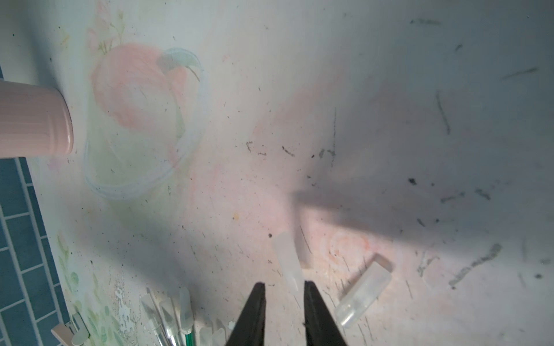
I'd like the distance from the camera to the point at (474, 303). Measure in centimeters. 9.5
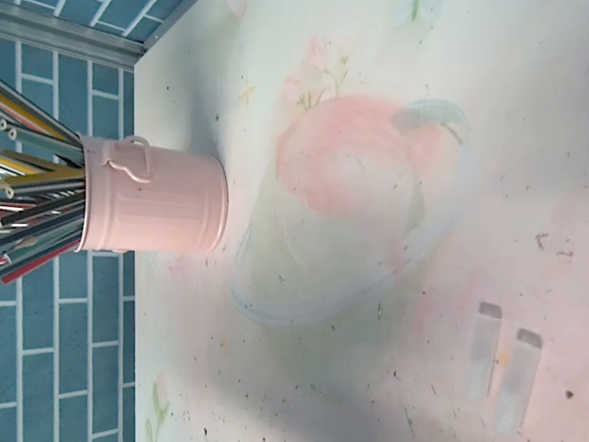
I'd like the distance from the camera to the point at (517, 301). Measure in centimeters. 19.5
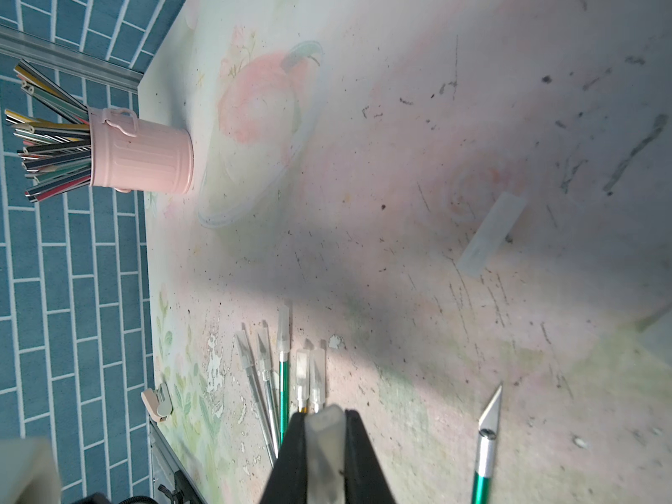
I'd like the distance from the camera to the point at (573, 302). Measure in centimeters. 13.1
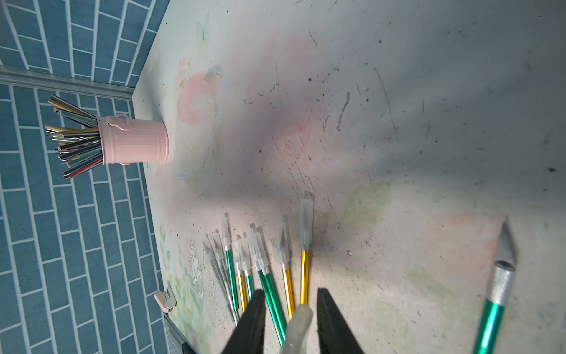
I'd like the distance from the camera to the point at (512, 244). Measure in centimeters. 10.9
